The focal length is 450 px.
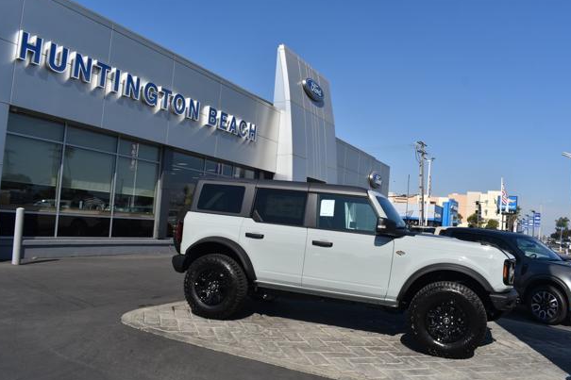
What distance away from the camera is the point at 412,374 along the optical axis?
15.4 ft

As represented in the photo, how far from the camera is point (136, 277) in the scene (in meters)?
9.67

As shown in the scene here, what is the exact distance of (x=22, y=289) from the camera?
7652 millimetres

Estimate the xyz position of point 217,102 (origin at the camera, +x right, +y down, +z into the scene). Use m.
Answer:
(-2.50, -3.24, 16.74)

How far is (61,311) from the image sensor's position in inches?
251

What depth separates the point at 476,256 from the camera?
530 cm

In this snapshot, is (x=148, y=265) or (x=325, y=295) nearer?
(x=325, y=295)

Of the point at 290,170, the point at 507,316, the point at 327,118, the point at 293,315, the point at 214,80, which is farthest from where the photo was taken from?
the point at 327,118

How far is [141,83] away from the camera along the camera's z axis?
533 inches

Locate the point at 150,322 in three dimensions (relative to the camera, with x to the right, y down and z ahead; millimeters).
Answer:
(-1765, 1729, 5919)

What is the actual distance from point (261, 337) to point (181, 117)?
10.8 metres

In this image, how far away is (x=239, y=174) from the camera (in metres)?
18.9

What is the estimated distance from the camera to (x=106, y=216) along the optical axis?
13466 mm

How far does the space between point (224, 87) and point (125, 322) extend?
41.1ft

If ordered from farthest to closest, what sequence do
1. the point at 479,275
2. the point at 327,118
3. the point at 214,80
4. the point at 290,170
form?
the point at 327,118 → the point at 290,170 → the point at 214,80 → the point at 479,275

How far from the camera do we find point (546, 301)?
826 cm

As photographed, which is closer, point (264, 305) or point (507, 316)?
point (264, 305)

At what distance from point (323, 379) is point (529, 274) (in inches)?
230

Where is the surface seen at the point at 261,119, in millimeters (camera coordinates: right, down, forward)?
(-1000, -3005, 19259)

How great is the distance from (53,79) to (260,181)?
24.8 ft

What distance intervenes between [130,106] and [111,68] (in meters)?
1.19

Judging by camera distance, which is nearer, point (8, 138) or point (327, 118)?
point (8, 138)

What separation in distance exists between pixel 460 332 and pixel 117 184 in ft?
37.2
